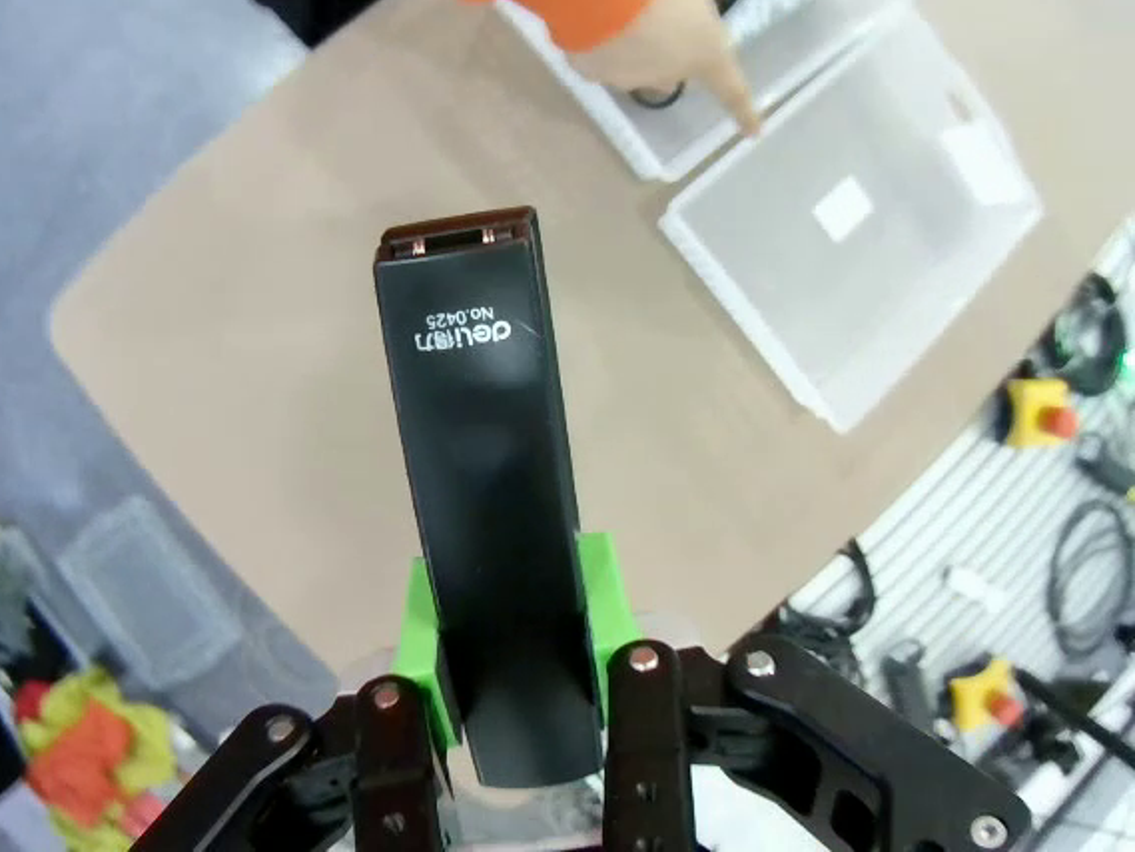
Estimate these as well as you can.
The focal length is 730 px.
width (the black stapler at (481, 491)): 2.6 centimeters
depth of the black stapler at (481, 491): 11.7 centimeters
